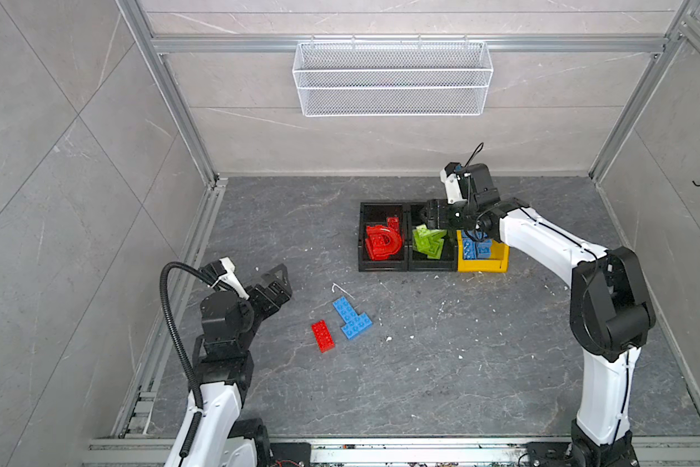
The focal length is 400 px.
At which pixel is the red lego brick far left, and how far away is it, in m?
(323, 337), 0.894 m
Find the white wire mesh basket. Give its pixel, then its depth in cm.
(438, 82), 90.3 cm
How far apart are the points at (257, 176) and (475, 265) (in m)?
0.699
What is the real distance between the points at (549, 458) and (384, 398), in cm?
32.4
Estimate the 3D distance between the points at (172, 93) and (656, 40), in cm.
117.0
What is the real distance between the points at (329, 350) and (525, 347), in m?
0.434
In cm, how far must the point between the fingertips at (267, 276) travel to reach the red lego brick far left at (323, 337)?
18.6
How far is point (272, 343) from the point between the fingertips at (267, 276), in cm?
16.9
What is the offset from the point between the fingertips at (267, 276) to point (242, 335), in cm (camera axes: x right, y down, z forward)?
0.6, 7.1, -16.4
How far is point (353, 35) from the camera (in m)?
0.930
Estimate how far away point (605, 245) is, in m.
1.078
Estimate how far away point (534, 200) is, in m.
1.178
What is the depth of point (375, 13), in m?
0.892
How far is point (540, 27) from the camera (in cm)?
92.6
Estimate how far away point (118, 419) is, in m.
0.851
